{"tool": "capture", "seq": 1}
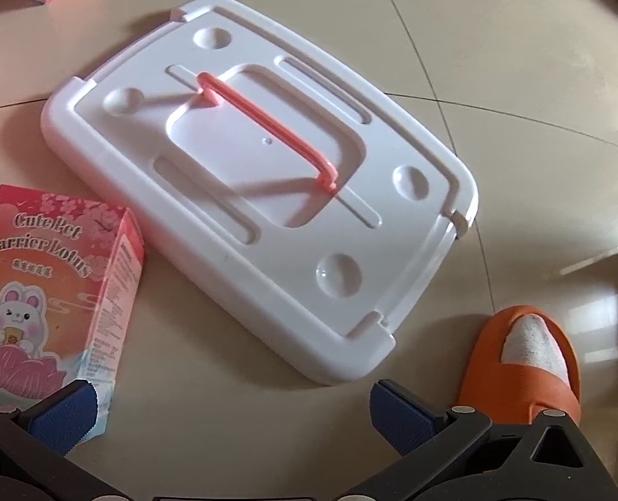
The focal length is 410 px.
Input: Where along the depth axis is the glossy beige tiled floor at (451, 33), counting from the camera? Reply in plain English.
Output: It's roughly 391 millimetres from the lens.
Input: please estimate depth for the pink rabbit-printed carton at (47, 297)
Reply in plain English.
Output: Maybe 152 millimetres.
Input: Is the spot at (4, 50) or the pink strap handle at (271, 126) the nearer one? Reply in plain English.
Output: Closer: the pink strap handle at (271, 126)
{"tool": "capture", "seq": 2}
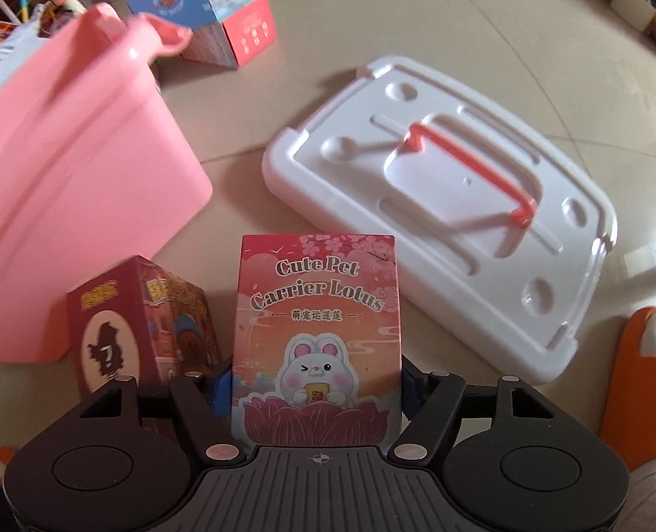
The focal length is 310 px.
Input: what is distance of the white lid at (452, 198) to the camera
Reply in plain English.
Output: It's 216 millimetres away.
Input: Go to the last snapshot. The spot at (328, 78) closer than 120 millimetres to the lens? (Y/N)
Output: N
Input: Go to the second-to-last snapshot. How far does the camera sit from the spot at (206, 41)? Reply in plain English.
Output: Around 284 millimetres.
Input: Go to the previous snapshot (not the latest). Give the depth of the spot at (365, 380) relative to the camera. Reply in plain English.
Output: Looks like 247 millimetres.
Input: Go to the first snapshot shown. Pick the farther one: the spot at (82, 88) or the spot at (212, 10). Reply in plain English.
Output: The spot at (212, 10) is further away.
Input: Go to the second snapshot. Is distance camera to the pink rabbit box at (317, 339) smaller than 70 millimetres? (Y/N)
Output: N
